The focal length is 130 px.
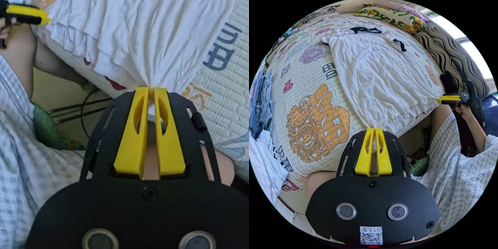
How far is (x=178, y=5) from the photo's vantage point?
0.414 feet

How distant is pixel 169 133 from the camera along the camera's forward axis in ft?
0.249

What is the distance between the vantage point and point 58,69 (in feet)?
1.698

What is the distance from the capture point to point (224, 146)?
156 mm

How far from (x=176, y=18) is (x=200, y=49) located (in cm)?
5.7

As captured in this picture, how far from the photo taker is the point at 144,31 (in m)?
0.158

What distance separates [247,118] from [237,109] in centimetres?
2.1

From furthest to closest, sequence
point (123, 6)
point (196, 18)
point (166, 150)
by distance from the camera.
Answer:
point (123, 6)
point (196, 18)
point (166, 150)

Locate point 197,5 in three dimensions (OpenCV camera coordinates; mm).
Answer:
(98, -166, 115)

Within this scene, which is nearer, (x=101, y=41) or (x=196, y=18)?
(x=196, y=18)

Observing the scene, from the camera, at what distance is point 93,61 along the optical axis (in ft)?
0.712

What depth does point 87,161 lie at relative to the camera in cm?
7.5

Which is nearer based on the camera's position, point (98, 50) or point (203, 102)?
point (203, 102)

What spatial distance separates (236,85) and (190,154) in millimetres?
143

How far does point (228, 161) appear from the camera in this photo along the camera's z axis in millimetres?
159

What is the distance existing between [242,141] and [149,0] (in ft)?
0.851

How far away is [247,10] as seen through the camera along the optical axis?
84mm

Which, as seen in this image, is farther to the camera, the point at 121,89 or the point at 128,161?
the point at 121,89

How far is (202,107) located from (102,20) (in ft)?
0.697

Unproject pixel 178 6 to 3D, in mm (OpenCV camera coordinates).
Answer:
(70, -166, 127)

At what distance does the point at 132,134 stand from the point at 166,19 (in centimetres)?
17.0

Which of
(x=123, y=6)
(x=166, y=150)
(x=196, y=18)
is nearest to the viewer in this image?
(x=166, y=150)

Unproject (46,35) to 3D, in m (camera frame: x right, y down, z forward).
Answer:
(-0.219, -0.211, 0.272)
